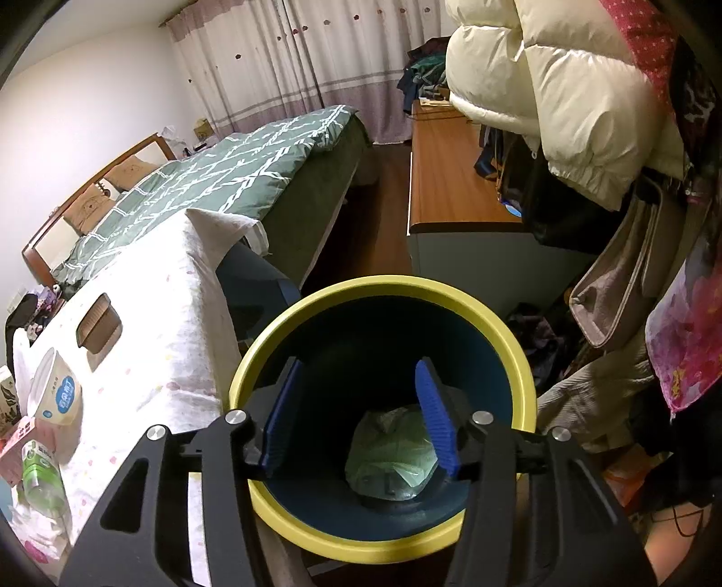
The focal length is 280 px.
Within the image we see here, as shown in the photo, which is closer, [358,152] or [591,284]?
[591,284]

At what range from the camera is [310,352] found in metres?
0.268

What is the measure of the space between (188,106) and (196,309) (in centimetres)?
365.1

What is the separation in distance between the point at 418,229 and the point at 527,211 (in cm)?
23.2

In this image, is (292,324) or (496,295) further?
(496,295)

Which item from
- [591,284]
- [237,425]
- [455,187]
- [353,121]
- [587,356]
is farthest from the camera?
[353,121]

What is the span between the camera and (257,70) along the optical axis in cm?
203.0

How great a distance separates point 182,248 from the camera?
28.1 cm

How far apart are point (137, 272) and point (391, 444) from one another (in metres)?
0.417

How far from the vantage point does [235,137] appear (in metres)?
1.803

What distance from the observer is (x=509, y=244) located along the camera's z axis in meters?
0.485

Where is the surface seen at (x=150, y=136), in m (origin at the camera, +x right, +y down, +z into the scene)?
(-2.193, -1.682, 1.931)

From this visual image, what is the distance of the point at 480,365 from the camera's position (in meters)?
0.216

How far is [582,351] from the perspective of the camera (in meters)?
0.380

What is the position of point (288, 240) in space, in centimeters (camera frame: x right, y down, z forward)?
(-23.8, -18.7, 91.8)

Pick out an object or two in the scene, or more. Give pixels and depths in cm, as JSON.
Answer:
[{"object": "yellow-rimmed bin", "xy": [510, 343], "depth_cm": 18.0}, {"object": "green plastic bag", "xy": [393, 456], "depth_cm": 33.0}]

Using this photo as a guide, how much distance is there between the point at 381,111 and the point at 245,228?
2.504 metres

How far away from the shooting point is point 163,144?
2.106 m
